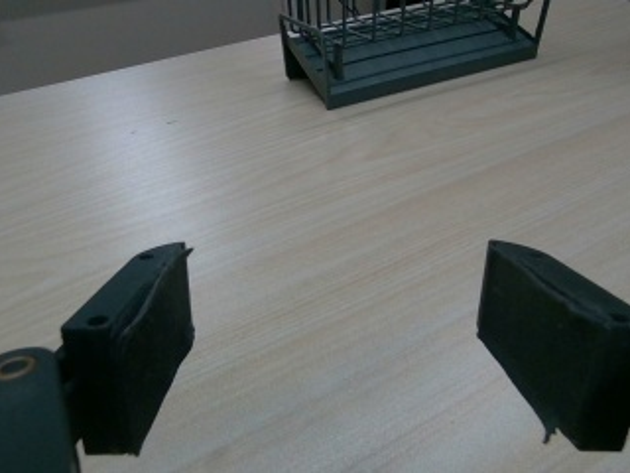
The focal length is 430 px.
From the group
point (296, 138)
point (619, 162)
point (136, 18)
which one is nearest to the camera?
point (619, 162)

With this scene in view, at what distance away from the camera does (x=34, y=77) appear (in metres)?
1.466

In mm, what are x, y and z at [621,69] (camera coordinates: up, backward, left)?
(158, -411, -291)

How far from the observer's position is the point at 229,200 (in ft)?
0.942

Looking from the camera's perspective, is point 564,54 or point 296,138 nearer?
point 296,138

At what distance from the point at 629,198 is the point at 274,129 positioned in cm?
25.7

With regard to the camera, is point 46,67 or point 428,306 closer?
point 428,306

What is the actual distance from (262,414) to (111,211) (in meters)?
0.189

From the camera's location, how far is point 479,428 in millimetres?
156

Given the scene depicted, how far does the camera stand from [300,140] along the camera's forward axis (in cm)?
34.5

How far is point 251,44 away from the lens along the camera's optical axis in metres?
0.593

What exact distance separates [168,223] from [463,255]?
178mm

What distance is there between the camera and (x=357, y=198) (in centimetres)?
27.7

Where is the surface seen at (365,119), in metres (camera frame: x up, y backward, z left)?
(0.100, -0.367, -0.043)

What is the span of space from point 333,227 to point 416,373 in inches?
4.15

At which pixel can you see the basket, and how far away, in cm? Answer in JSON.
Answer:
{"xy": [408, 44], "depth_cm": 42.9}

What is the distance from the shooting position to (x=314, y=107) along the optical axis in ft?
1.304

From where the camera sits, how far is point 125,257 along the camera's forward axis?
247 millimetres
